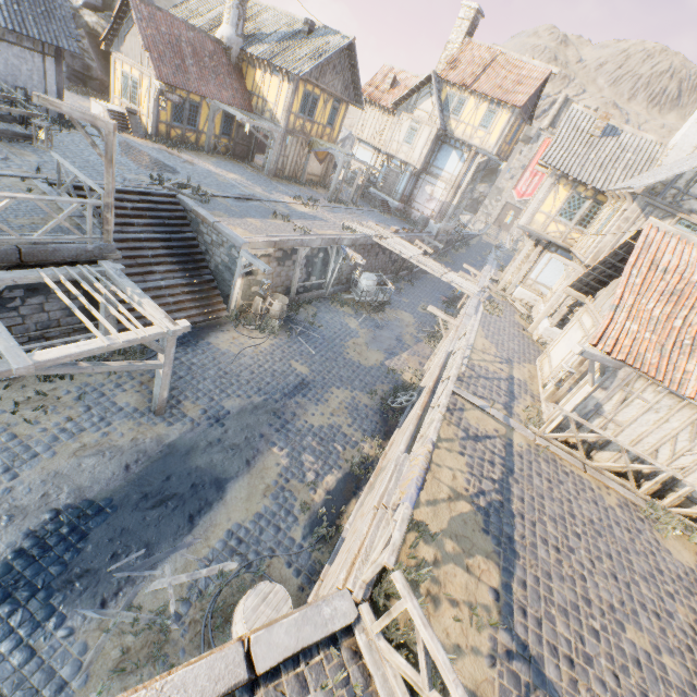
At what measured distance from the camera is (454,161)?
27.6 meters

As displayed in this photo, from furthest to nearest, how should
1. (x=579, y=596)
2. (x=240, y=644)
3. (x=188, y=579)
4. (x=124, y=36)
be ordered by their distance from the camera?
(x=124, y=36) > (x=188, y=579) > (x=579, y=596) > (x=240, y=644)

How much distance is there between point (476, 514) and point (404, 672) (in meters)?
3.52

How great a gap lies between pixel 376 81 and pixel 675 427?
34143mm

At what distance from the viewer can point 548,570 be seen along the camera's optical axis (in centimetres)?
644

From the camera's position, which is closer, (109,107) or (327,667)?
(327,667)

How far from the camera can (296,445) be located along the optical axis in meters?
10.7

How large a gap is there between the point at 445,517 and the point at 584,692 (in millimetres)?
2790

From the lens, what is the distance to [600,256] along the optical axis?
14945 millimetres

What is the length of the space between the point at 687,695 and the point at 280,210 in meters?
20.0

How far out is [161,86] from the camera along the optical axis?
17.2 m

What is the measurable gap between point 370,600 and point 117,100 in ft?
89.0

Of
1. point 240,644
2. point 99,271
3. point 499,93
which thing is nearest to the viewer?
point 240,644

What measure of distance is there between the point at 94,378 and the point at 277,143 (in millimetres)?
18988

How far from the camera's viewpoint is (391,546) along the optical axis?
14.1 feet

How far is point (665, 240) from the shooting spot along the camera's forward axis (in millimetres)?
9539

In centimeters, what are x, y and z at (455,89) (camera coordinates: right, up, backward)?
(794, 1913, -2578)

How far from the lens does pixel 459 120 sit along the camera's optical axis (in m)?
26.2

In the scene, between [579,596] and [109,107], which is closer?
[579,596]

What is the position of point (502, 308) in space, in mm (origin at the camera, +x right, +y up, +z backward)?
(8643, 2230, -19547)

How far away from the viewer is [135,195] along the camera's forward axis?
1309cm

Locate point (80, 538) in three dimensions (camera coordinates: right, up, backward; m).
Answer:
(-5.29, -3.74, -6.86)

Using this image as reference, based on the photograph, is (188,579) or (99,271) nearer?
(188,579)
